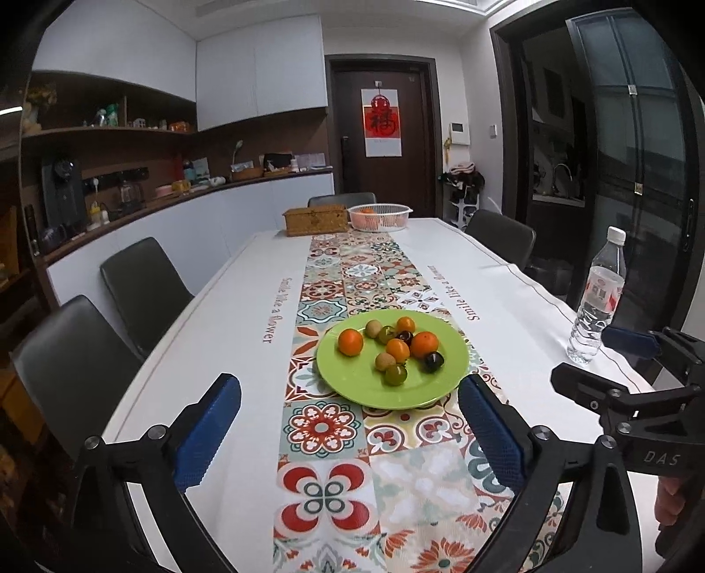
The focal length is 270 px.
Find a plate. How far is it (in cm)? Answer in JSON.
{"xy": [353, 377], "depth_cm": 35.4}
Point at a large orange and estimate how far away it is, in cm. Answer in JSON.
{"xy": [424, 343], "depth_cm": 36.5}
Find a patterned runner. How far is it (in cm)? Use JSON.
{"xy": [383, 490], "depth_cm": 21.6}
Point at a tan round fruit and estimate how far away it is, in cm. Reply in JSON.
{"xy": [383, 361], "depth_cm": 35.1}
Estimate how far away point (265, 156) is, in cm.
190.3
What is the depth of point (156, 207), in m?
1.039
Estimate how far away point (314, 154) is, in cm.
193.9
